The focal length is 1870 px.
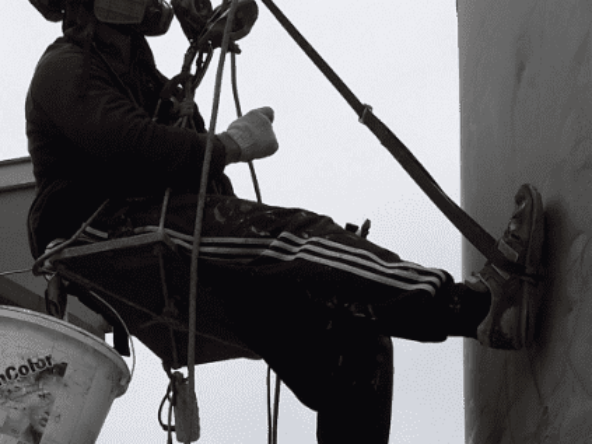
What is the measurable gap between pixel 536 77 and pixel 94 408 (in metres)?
1.71

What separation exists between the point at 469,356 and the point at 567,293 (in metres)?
1.06

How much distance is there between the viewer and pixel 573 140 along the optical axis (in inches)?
199

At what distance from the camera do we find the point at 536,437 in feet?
16.5

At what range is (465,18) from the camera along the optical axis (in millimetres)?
6270

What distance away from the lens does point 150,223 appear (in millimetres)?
5751

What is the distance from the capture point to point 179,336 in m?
6.37

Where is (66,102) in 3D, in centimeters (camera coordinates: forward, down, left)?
(586, -37, 72)

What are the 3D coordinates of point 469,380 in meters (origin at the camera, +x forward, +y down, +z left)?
(5.98, 0.50, -0.55)

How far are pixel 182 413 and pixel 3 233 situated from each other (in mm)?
6203

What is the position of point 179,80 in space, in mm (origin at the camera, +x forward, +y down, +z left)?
(6265, -474, 389)

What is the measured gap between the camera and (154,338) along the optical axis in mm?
6434

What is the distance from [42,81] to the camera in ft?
19.6

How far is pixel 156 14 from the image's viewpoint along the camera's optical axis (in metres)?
6.30

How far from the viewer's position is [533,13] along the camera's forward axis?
215 inches

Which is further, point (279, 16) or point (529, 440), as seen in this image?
point (279, 16)

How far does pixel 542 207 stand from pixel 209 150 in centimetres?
104

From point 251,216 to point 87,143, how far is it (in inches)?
22.8

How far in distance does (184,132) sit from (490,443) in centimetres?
132

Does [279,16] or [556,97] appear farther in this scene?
[279,16]
